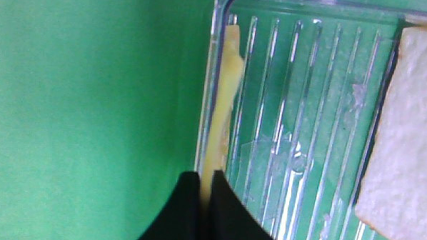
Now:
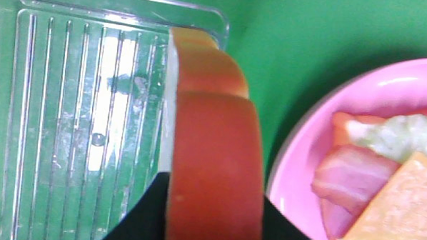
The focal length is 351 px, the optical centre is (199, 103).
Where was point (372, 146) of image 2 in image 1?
out of view
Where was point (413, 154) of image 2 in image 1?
out of view
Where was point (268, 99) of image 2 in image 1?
out of view
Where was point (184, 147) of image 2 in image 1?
moved
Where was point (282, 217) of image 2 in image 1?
on the gripper
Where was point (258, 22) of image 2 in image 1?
out of view
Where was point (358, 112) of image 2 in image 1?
out of view
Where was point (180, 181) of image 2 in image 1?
moved
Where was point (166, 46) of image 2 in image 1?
[390, 40]
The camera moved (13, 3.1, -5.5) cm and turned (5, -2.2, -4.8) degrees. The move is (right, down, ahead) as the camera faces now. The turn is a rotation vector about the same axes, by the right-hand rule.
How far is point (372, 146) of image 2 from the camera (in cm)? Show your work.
In image 1: out of view, so can't triangulate
Depth: about 23.6 cm
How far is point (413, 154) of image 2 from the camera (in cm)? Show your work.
In image 1: out of view, so can't triangulate
Depth: about 23.8 cm
